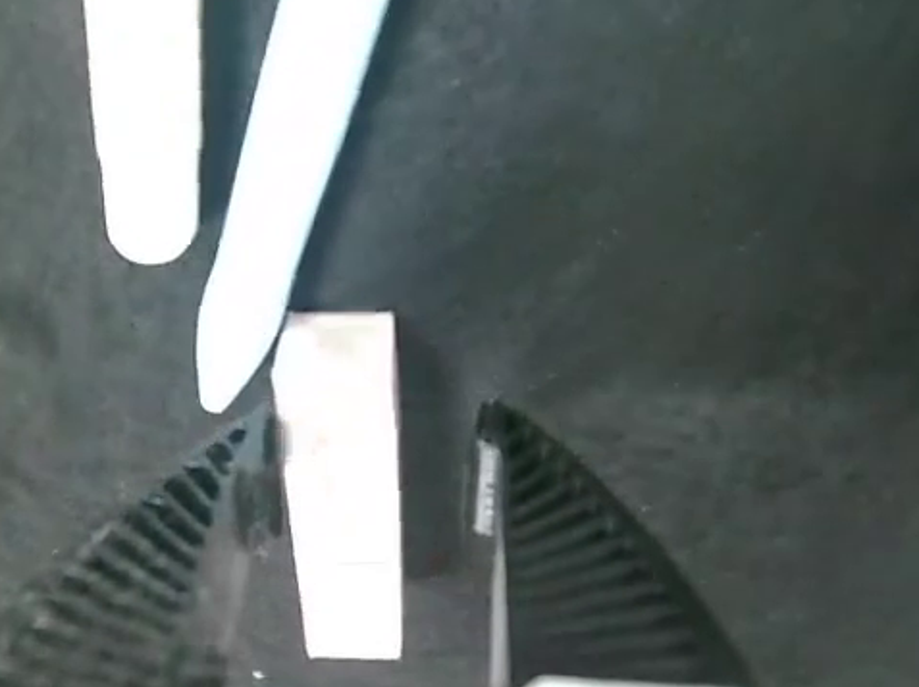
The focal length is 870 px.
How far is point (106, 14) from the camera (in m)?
0.099
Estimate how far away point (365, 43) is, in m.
0.099
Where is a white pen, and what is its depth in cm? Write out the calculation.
Pixel: (141, 70)
Edges: (89, 70), (201, 70)
Size in pixels = 201 − 89 = 112 px
Physical size ≈ 1.3 cm
Depth = focal length × physical size / size in pixels = 870 × 1.3 / 112 = 10.1 cm
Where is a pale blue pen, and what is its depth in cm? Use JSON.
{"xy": [305, 106], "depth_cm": 10.2}
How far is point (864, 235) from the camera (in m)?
0.112
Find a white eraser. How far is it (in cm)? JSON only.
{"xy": [341, 493], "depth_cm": 13.0}
